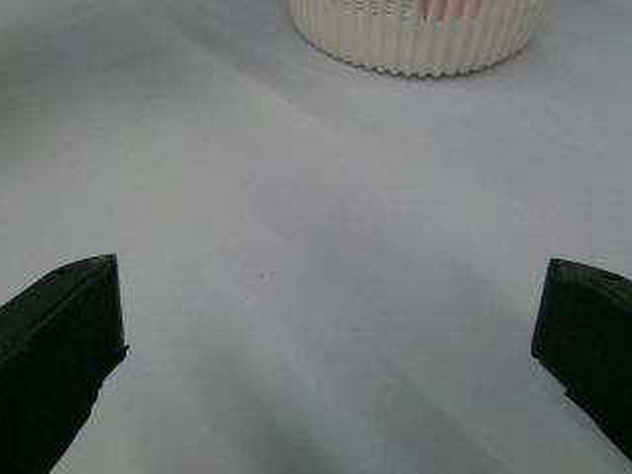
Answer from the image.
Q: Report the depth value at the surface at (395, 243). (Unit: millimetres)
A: roughly 164 mm
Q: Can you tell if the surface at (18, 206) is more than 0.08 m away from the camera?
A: yes
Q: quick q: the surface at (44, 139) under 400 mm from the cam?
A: yes
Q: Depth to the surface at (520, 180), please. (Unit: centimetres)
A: roughly 18.1 cm
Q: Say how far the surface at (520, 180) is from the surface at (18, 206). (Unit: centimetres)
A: roughly 22.0 cm
